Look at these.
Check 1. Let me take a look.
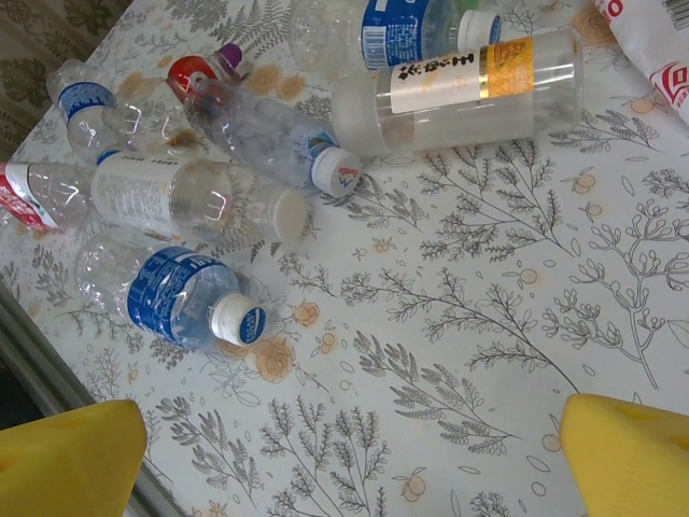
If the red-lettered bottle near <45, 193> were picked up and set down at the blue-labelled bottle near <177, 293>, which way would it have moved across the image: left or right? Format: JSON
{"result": "right"}
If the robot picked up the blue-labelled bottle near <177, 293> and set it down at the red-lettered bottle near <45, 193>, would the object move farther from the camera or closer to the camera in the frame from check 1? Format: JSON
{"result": "farther"}
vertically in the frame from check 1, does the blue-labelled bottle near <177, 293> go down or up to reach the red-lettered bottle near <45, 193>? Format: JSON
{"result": "up"}
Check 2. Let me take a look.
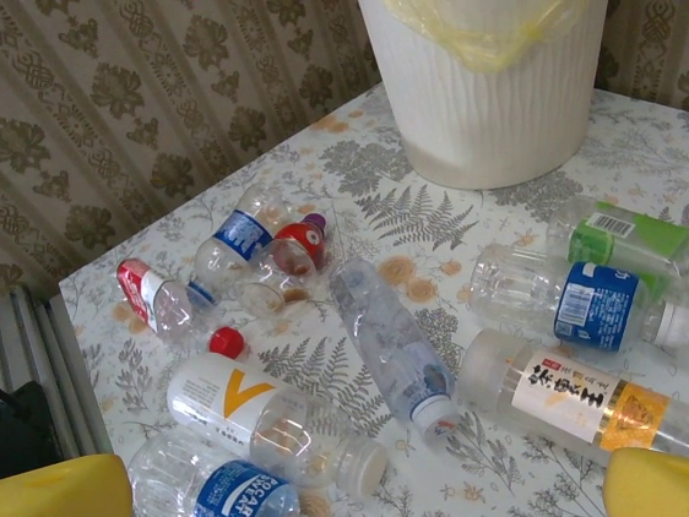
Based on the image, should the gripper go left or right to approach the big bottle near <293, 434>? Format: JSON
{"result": "left"}
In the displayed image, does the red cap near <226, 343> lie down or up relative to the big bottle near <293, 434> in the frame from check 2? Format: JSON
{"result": "up"}
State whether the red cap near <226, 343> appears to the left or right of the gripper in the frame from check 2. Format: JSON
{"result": "left"}
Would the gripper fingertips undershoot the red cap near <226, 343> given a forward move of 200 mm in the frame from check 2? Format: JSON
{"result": true}
